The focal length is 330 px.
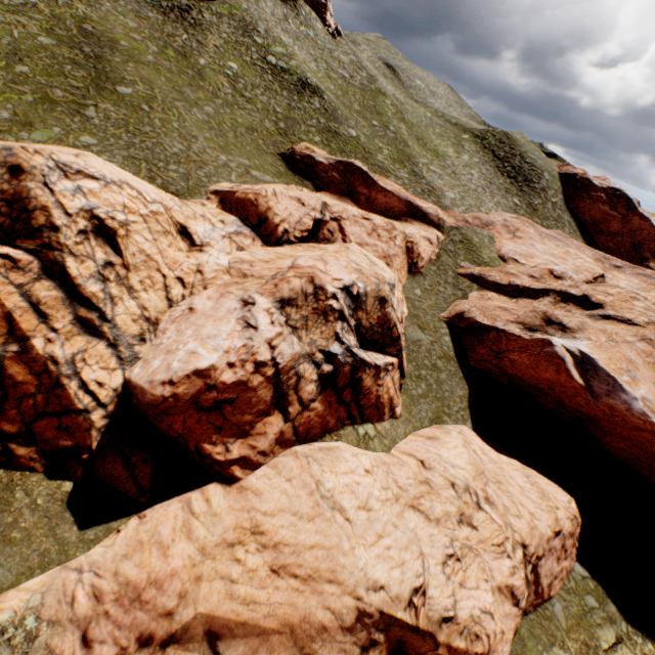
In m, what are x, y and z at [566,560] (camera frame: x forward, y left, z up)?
(18.75, -13.68, -13.33)

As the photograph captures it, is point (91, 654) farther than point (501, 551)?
No

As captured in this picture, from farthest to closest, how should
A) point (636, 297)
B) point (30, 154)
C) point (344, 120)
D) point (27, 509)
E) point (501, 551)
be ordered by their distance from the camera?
point (344, 120) → point (636, 297) → point (501, 551) → point (30, 154) → point (27, 509)

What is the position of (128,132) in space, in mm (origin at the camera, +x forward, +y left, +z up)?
(24016, 14597, 14297)

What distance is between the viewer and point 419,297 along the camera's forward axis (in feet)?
93.5

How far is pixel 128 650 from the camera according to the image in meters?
10.6

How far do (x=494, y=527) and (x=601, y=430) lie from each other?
14226 millimetres

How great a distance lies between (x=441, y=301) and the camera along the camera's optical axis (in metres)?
29.2

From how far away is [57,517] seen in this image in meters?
12.1

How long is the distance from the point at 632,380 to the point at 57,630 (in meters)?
31.7

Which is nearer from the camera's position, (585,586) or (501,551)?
(501,551)

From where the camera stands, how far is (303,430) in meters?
15.6

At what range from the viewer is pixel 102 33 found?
95.2 feet

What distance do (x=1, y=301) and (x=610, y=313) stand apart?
133 feet

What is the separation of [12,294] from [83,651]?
12193 millimetres

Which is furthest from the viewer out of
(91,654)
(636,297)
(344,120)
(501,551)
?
(344,120)

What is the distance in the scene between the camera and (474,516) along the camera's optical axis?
51.7 feet

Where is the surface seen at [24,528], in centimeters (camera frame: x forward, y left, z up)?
(1157, 1072, -710)

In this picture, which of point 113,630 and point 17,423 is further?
point 17,423

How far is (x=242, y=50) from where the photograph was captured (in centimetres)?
3719

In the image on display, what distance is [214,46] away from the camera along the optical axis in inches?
1398

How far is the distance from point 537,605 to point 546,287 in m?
24.7

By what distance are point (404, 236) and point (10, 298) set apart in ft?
85.6
